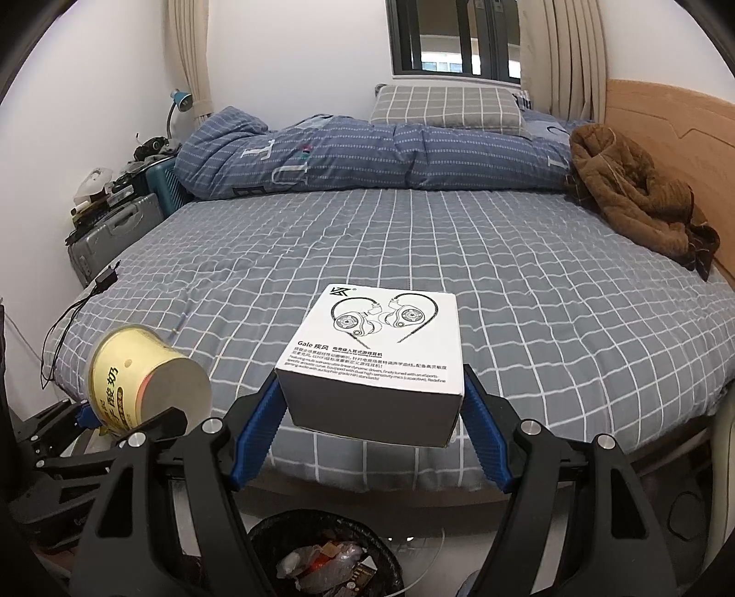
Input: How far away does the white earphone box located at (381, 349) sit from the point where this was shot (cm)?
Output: 10.9 cm
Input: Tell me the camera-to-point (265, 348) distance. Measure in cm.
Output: 33.5 cm
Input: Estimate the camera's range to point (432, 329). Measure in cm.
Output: 12.0 cm
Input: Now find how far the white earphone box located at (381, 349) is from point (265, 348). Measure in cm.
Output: 26.9 cm
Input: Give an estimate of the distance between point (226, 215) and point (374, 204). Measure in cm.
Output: 51.5 cm
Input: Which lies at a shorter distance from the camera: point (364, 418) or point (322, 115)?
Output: Point (364, 418)
